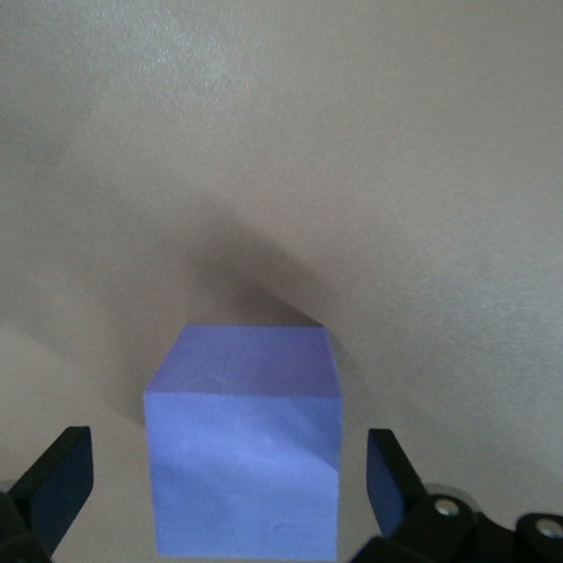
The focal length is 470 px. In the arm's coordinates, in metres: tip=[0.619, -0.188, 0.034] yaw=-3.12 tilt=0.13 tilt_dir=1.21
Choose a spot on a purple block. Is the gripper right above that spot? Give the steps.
Purple block: pixel (245, 411)
Spot straight below the gripper: (229, 455)
Error right in the image ~ 0.008 m
Error up in the image ~ 0.027 m
Image right, in the arm's axes = (cos(yaw), sin(yaw)) = (cos(-3.12), sin(-3.12)) = (-1.000, -0.022)
Image up, in the arm's axes = (-sin(yaw), cos(yaw)) = (0.022, -1.000)
Move = error right * image right + error up * image up = 0.008 * (-1.000, -0.022) + 0.027 * (0.022, -1.000) = (-0.007, -0.027) m
Goal = tip + move = (0.619, -0.188) + (-0.007, -0.027) = (0.612, -0.215) m
Length of the move = sqrt((-0.007)**2 + (-0.027)**2) = 0.028 m
Lined up (within 0.02 m)? 0.028 >= 0.02, so no
